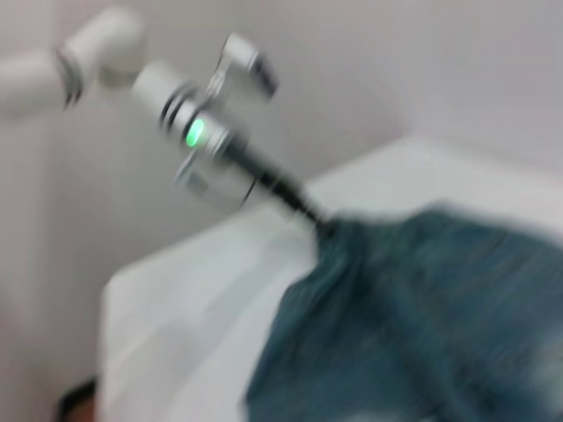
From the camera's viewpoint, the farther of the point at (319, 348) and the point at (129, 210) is the point at (129, 210).
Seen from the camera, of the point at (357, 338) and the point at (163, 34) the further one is the point at (163, 34).
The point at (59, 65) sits 45.9 centimetres from the camera.
